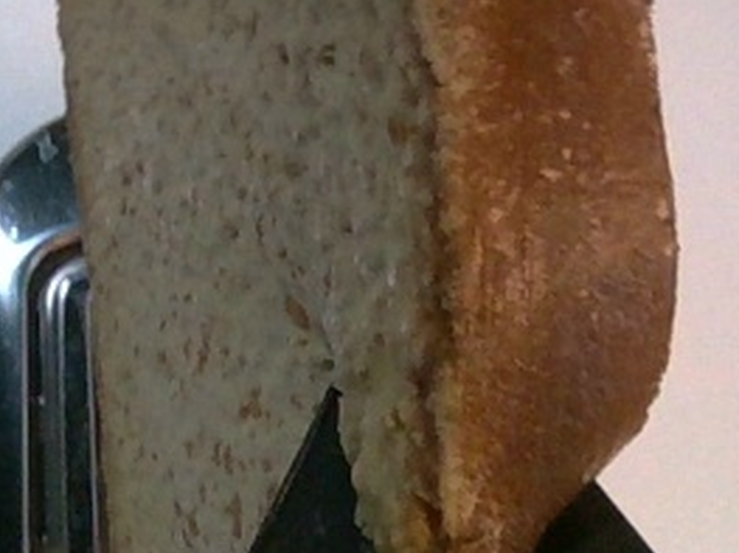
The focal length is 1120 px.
(1) Judging from the image, how far is the toaster @ (x=9, y=385) from the point at (x=391, y=475), in millimeters? Return JSON.
Solution: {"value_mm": 203}
(2) Say how far the bread @ (x=361, y=161) is from the point at (x=209, y=439). Use millimeters. Return JSON.
Solution: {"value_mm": 58}
(3) quick check: the toaster @ (x=9, y=385) or the bread @ (x=361, y=161) closer to cam? Return JSON.
Solution: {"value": "bread"}
(4) Depth to the point at (x=574, y=509), please. Use millimeters. Return JSON.
Solution: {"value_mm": 79}
(5) How much further from the camera does the point at (x=209, y=439) appear to be than the point at (x=400, y=472), in millimeters? Return JSON.
Solution: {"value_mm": 56}
(6) What's the straight distance from the point at (x=400, y=472) over to the point at (x=425, y=414), in millimeters? Return JSON.
Solution: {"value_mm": 5}
